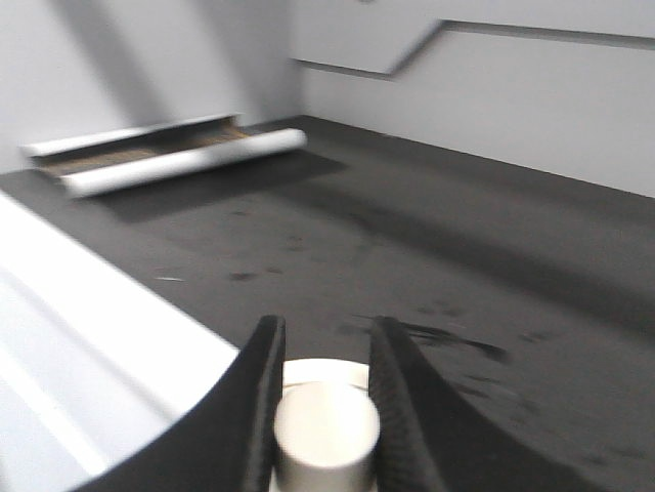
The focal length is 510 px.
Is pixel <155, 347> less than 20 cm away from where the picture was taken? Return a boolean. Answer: false
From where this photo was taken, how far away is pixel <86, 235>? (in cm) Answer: 61.4 cm
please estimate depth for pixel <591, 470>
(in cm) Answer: 34.1 cm
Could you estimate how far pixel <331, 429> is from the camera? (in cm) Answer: 9.6 cm
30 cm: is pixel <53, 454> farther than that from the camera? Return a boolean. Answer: true
